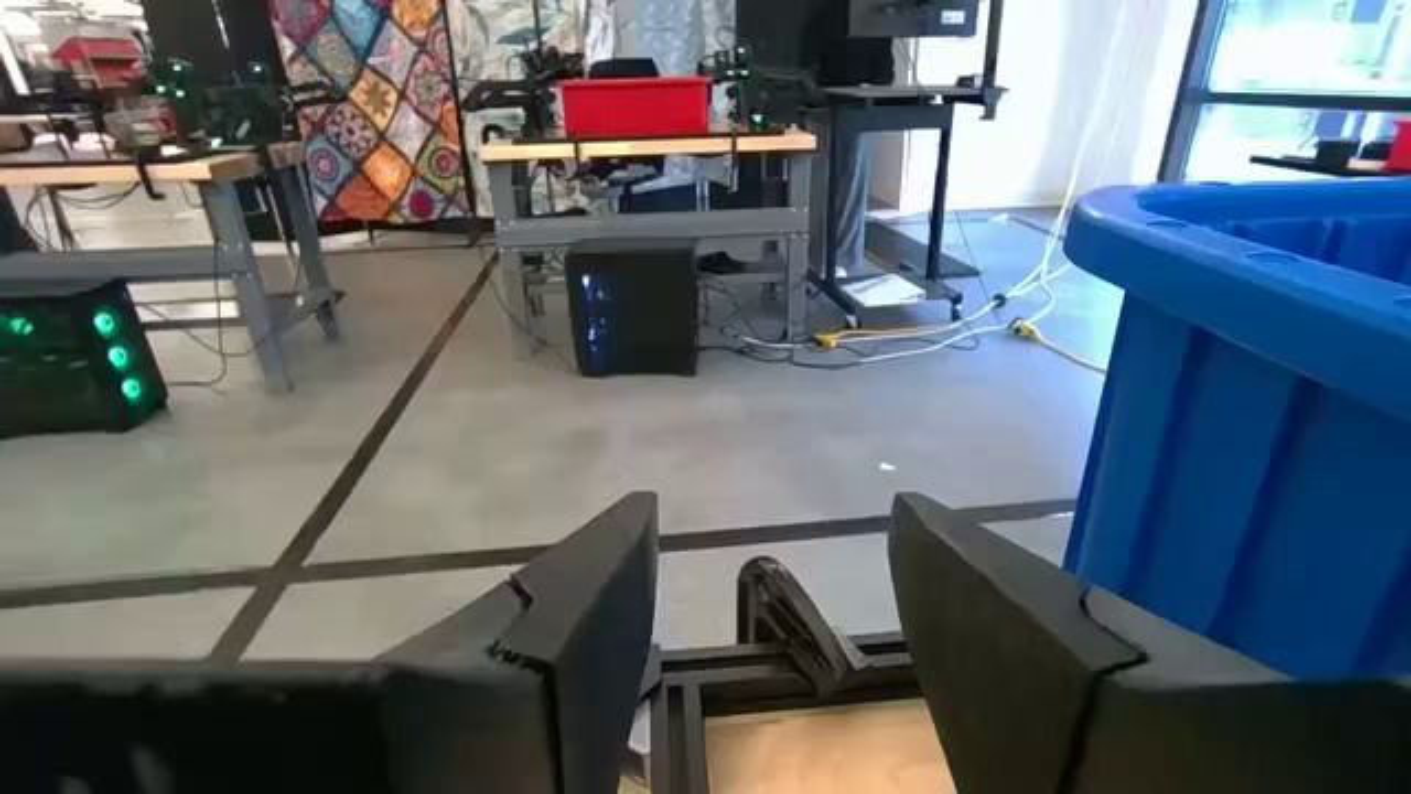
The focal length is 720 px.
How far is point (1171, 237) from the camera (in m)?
0.163
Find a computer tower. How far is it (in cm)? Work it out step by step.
Pixel: (633, 298)
Edges: (631, 241), (634, 371)
Apparent span = sqrt((634 - 631)^2 + (371 - 241)^2) = 130 px
Physical span: about 50.4 cm
Depth = focal length * physical span / apparent span = 720 * 50.4 / 130 = 279.1 cm
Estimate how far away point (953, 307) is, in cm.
331.1
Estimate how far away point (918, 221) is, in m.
4.770
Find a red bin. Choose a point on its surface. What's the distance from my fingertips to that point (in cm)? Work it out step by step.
Where the fingertips would meet: at (778, 528), depth: about 11.0 cm
Red bin: at (625, 106), depth: about 261.9 cm
Ahead = object depth - fingertip depth = 261.9 - 11.0 = 250.9 cm
Right of the fingertips: about -33.1 cm
Down from the fingertips: about -111.2 cm
Total distance = sqrt(ahead^2 + right^2 + down^2) = sqrt(250.9^2 + (-33.1)^2 + (-111.2)^2) = 276.4 cm
